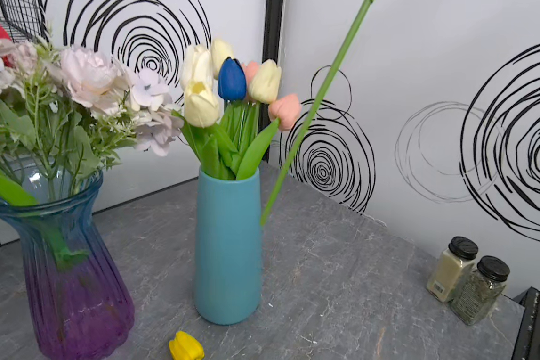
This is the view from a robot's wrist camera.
Q1. Could you estimate how far the vase at 229,232 is from the camera? Use millimeters.
A1. I'd estimate 381 millimetres.

Q2. To grasp the vase at 229,232, what opening width is needed? Use millimeters.
A2. 85 millimetres, roughly.

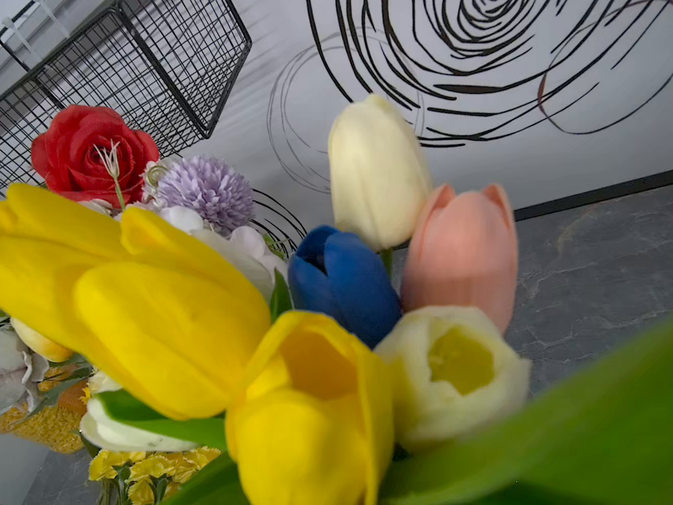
Q3. Could you estimate how far the yellow-orange tulip at 123,290 is from the camera? Use millimeters.
A3. I'd estimate 66 millimetres.

Q4. To grasp the cream tulip at 379,173, what opening width is needed? Use millimeters.
A4. 29 millimetres, roughly.

